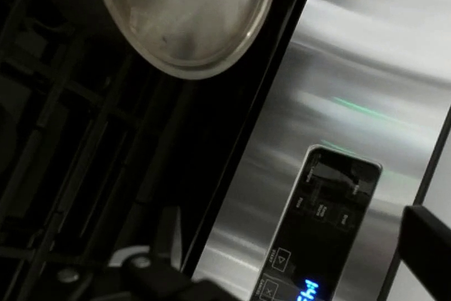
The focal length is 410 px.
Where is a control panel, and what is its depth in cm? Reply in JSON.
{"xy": [328, 221], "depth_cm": 36.8}
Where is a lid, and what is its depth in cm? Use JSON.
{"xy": [195, 25], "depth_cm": 29.0}
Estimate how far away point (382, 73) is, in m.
0.376
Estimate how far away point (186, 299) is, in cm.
9.1
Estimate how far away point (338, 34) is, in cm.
40.0
